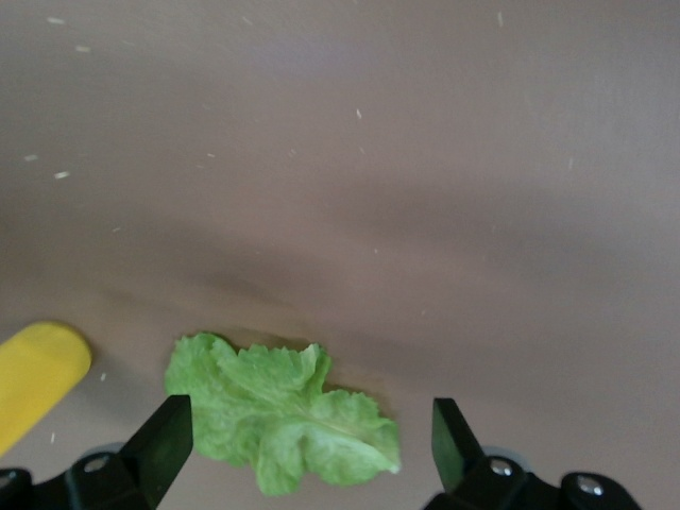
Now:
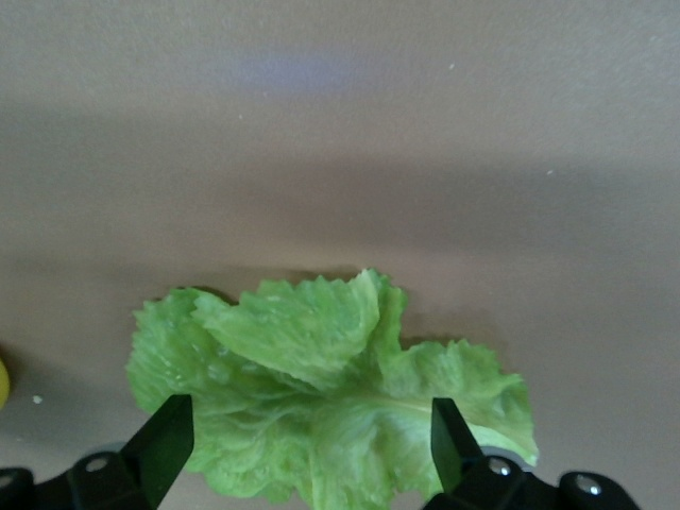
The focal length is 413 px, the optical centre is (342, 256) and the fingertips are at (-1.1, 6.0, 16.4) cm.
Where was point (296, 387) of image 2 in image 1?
[260, 401]
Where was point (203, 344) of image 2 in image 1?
[212, 367]
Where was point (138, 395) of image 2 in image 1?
[169, 388]
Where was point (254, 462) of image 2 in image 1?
[226, 439]
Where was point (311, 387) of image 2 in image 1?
[269, 402]
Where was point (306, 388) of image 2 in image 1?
[266, 402]
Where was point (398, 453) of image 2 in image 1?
[311, 450]
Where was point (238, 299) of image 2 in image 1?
[238, 349]
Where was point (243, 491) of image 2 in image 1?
[216, 455]
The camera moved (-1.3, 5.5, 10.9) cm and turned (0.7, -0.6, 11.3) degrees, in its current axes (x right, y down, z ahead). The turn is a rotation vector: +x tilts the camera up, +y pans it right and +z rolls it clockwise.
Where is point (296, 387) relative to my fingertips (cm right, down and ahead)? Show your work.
Match in image 1: (260, 401)
Lens distortion: small
Without the rotation = (260, 401) rotated by (-0.7, 0.6, -11.3) degrees = (295, 419)
Shift in y = 419 - 387 = 32 px
Pixels from centre = 419 - 256 = 163 px
Depth = (focal length * move down - pixels from centre * move ahead) / shift = (413 * 5.5 - 163 * 10.9) / 32 = (2271.5 - 1776.7) / 32 = 494.8 / 32 = 15.5 cm
Right of the camera = (x - centre x) * depth / focal length = (296 - 342) * 15.5 / 413 = -1.7 cm
Down from the camera = (y - centre y) * depth / focal length = (387 - 256) * 15.5 / 413 = 4.9 cm
Offset = (right, down, depth) - fingertips = (-1.7, 4.9, 15.5) - (-1.1, 6.0, 16.4) = (-0.6, -1.1, -0.9) cm
Between the fingers? maybe
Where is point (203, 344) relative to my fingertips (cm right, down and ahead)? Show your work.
Match in image 1: (212, 367)
Lens distortion: small
Without the rotation = (212, 367) rotated by (-0.7, 0.6, -11.3) degrees = (241, 395)
Shift in y = 395 - 344 = 51 px
Pixels from centre = 395 - 256 = 139 px
Depth = (focal length * move down - pixels from centre * move ahead) / shift = (413 * 5.5 - 139 * 10.9) / 51 = (2271.5 - 1515.1) / 51 = 756.4 / 51 = 14.8 cm
Right of the camera = (x - centre x) * depth / focal length = (203 - 342) * 14.8 / 413 = -5.0 cm
Down from the camera = (y - centre y) * depth / focal length = (344 - 256) * 14.8 / 413 = 3.2 cm
Offset = (right, down, depth) - fingertips = (-5.0, 3.2, 14.8) - (-1.1, 6.0, 16.4) = (-3.9, -2.8, -1.6) cm
Between the fingers? no
